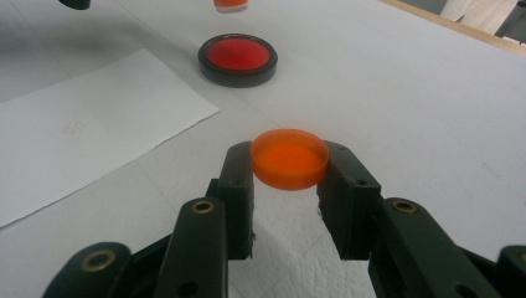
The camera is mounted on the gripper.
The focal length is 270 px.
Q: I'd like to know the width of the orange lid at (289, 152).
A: 2.3 cm.
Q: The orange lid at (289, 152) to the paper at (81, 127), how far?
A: 16.0 cm.
